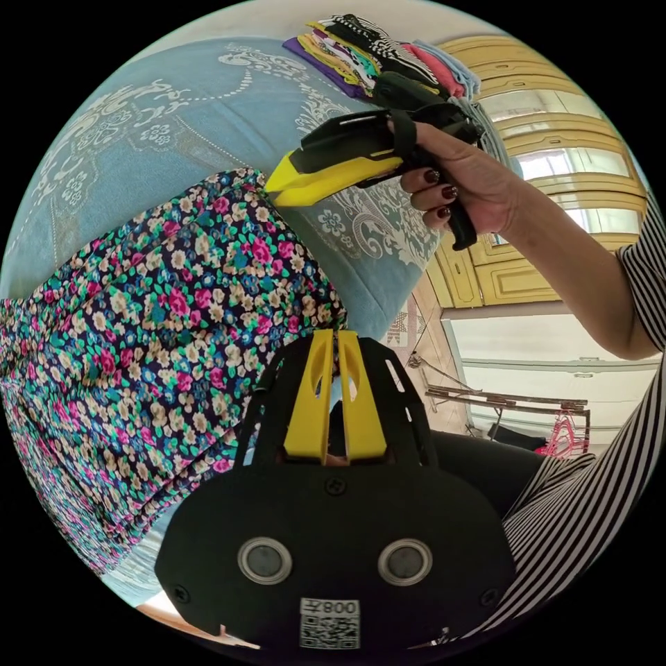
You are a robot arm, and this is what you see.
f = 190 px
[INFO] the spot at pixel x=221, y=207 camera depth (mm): 132
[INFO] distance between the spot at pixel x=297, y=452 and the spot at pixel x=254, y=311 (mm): 135
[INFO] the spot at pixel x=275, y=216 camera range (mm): 157
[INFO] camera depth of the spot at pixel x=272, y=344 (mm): 178
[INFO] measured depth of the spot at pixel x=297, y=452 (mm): 61
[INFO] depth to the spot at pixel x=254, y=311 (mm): 164
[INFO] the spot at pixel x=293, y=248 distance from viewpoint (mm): 171
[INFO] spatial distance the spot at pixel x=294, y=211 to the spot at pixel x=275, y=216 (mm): 43
